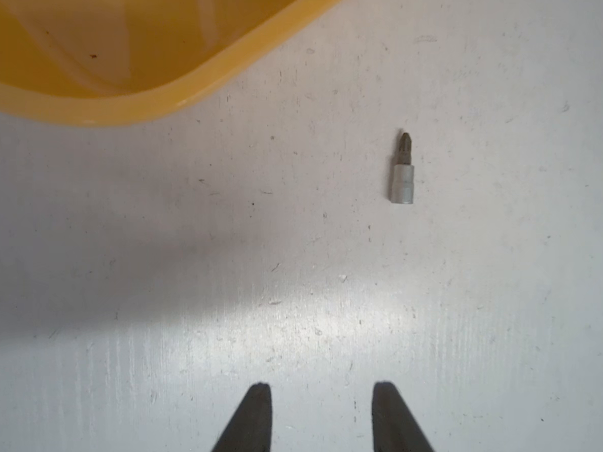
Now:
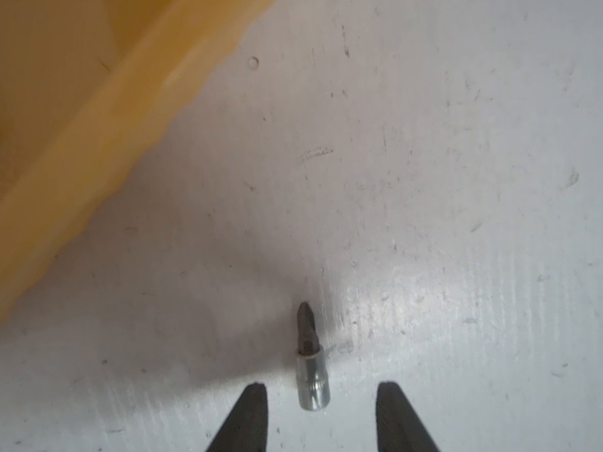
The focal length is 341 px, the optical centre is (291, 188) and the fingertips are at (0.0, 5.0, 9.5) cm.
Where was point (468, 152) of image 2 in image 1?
[511, 69]
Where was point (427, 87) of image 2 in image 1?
[494, 20]
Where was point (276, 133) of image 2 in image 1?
[406, 18]
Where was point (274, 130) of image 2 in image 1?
[405, 16]
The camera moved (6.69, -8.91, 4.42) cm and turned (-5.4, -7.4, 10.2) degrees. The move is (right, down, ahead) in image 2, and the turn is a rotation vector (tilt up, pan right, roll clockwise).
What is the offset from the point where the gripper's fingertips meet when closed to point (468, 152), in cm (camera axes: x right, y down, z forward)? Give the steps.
Match in image 1: (511, 69)
Lens distortion: small
With the camera's turn undone = (511, 69) rotated by (5.4, 7.4, -10.2) degrees = (559, -30)
Shift in y = -30 - 152 = -182 px
Pixels from centre = -30 - 188 = -218 px
Depth = (focal length * move down - pixels from centre * move ahead) / shift = (341 * (-8.91) - (-218) * 4.42) / (-182) = (-3038.31 - (-963.56)) / (-182) = -2074.75 / (-182) = 11.4 cm
Right of the camera = (x - centre x) * depth / focal length = (468 - 291) * 11.4 / 341 = 5.9 cm
Down from the camera = (y - centre y) * depth / focal length = (152 - 188) * 11.4 / 341 = -1.2 cm
From the fingertips = (right, down, depth) - fingertips = (5.9, -1.2, 11.4) - (0.0, 5.0, 9.5) = (5.9, -6.2, 1.9) cm
Would closing now pinch that exact spot? no
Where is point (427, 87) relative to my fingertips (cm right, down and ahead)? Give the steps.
Match in image 1: (494, 20)
Lens distortion: small
With the camera's turn undone = (494, 20) rotated by (5.4, 7.4, -10.2) degrees = (532, -83)
Shift in y = -83 - 87 = -170 px
Pixels from centre = -83 - 188 = -271 px
Depth = (focal length * move down - pixels from centre * move ahead) / shift = (341 * (-8.91) - (-271) * 4.42) / (-170) = (-3038.31 - (-1197.82)) / (-170) = -1840.49 / (-170) = 10.8 cm
Right of the camera ~ 4.3 cm
Down from the camera ~ -3.0 cm
From the fingertips = (right, down, depth) - fingertips = (4.3, -3.0, 10.8) - (0.0, 5.0, 9.5) = (4.3, -8.0, 1.3) cm
Would closing now pinch that exact spot? no
